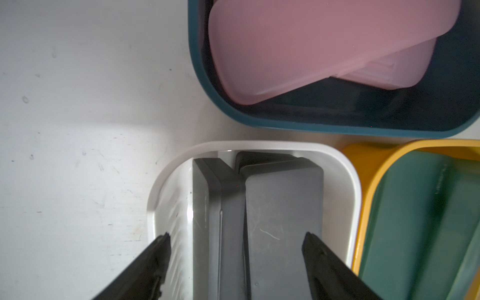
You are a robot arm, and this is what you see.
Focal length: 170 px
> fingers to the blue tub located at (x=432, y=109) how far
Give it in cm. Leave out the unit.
21.8
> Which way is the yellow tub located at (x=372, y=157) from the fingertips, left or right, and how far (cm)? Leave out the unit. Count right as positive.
11.8
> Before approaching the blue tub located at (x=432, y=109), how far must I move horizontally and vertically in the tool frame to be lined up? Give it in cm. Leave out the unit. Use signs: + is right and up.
[19.0, 4.4]
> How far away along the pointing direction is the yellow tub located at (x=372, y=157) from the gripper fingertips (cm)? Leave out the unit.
6.5
